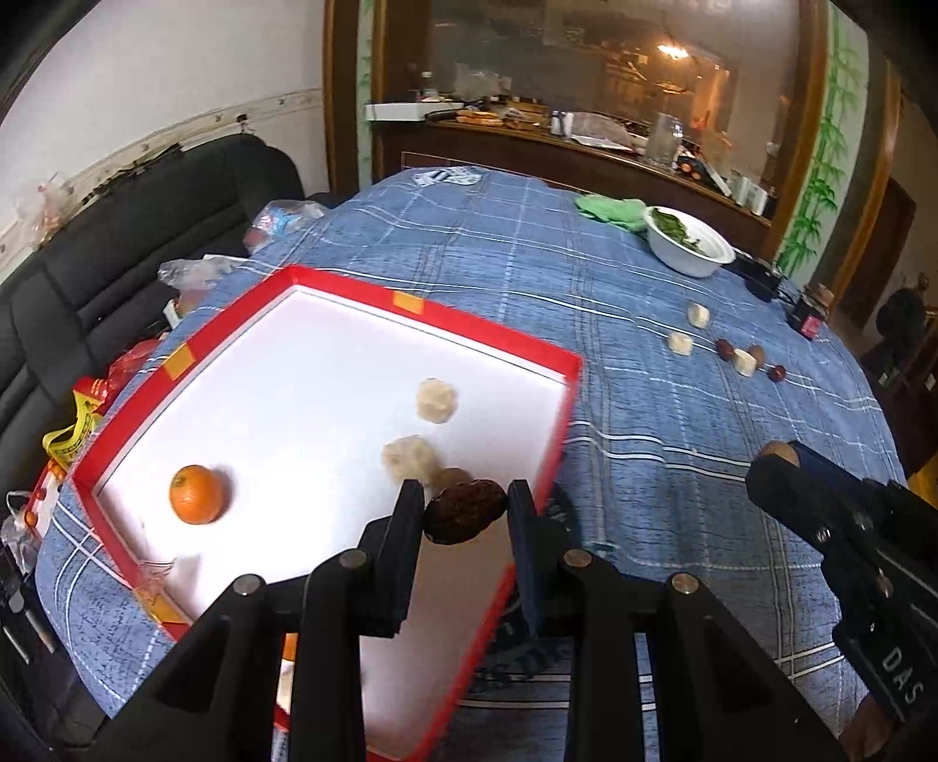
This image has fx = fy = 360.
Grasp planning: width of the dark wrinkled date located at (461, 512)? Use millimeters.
~19 mm
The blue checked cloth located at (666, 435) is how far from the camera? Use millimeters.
~227 mm
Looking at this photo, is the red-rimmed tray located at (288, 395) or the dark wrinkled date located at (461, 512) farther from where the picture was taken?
the red-rimmed tray
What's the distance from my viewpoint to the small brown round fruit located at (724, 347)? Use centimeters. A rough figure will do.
~29 cm
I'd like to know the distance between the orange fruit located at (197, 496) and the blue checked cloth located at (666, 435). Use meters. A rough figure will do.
~0.29 m
